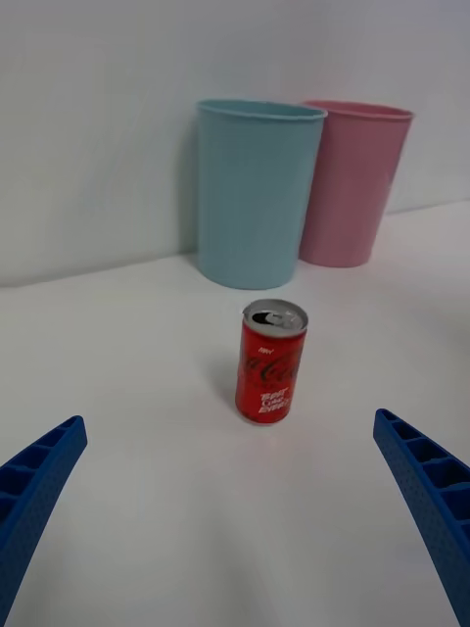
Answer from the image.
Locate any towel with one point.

I can't spot any towel.

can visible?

Yes

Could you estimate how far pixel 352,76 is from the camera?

61.9 centimetres

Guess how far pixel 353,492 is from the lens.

28.8 centimetres

